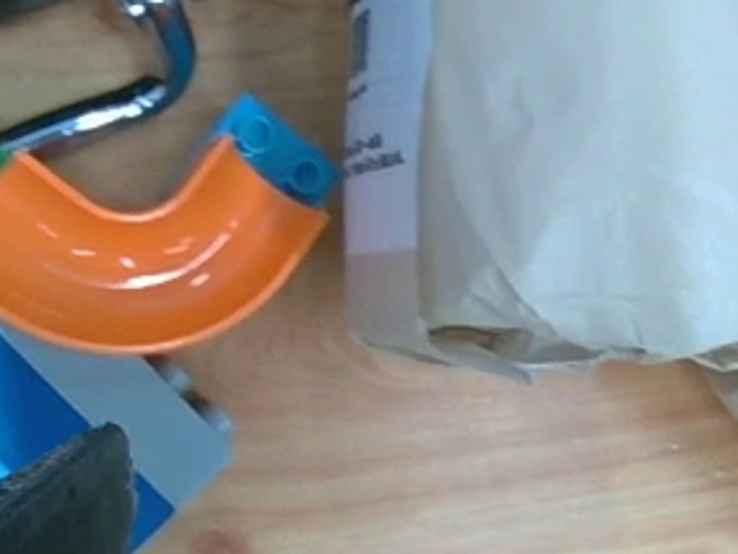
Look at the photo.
[INFO] depth order the surface at x=385, y=263 vs the surface at x=692, y=505 - farther: the surface at x=692, y=505
[INFO] the surface at x=276, y=409 distance to camera: 30.5 centimetres
[INFO] the surface at x=471, y=305 camera depth: 22.4 centimetres
[INFO] straight-line distance the surface at x=604, y=274 to the surface at x=276, y=409: 11.8 centimetres
[INFO] Distance (the surface at x=692, y=505, the surface at x=385, y=263): 14.8 centimetres
[INFO] depth reading for the surface at x=604, y=274: 21.7 centimetres
[INFO] distance the surface at x=66, y=230 to the surface at x=726, y=386: 16.7 centimetres
[INFO] depth at the surface at x=66, y=230: 25.4 centimetres
